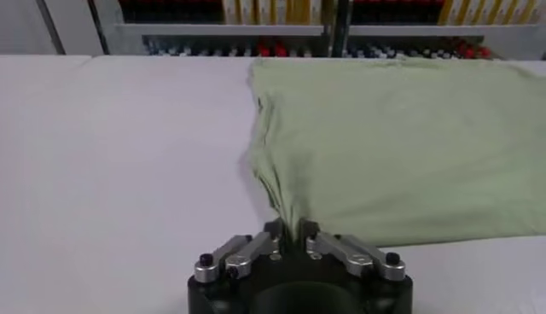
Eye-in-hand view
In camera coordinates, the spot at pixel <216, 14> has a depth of 1.17 metres.
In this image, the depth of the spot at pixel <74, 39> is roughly 1.79 metres.
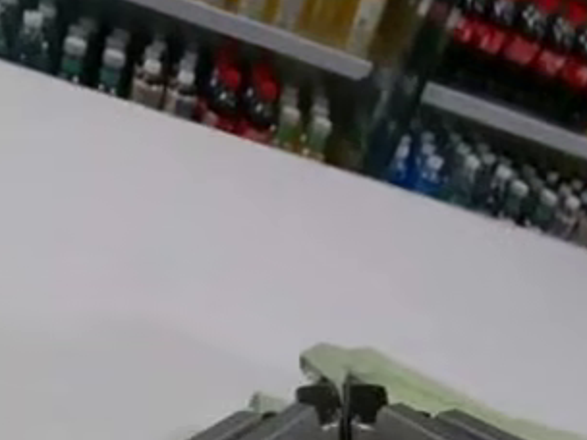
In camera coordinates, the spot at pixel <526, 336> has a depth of 0.46 metres.
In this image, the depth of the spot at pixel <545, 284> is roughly 0.54 metres.
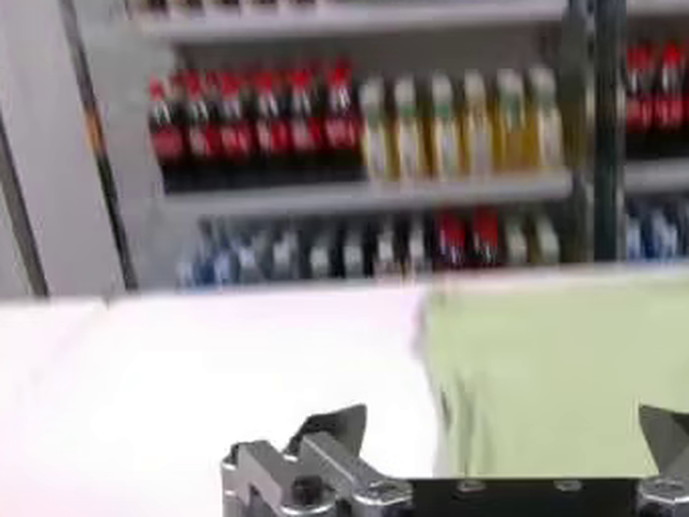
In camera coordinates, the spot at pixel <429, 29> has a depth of 1.33 metres.
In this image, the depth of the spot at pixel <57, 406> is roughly 0.48 metres.
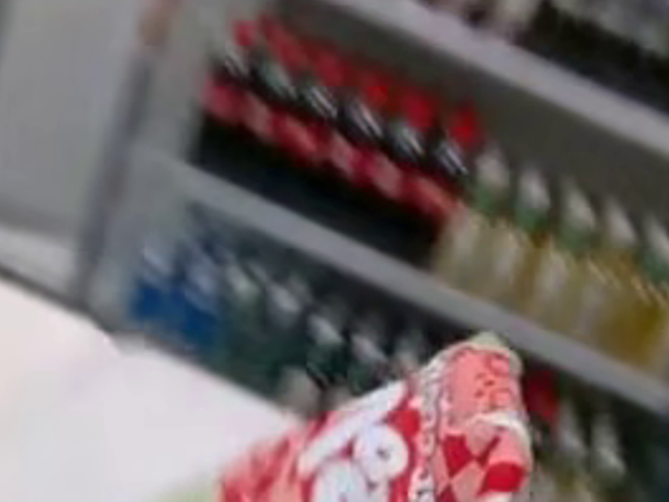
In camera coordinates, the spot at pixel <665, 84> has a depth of 1.23 metres.
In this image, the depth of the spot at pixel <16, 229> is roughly 2.14 metres.
